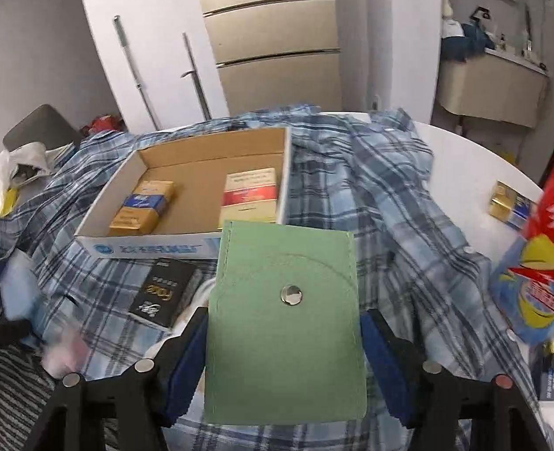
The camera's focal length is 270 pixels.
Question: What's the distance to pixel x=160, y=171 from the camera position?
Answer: 15.2 inches

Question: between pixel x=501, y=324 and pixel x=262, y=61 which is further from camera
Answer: pixel x=262, y=61

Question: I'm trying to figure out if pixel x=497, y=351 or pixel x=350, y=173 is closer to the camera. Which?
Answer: pixel x=497, y=351

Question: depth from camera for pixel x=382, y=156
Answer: 10.6 inches

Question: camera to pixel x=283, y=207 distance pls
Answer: 9.2 inches

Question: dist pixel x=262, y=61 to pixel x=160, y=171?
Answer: 34.0 inches

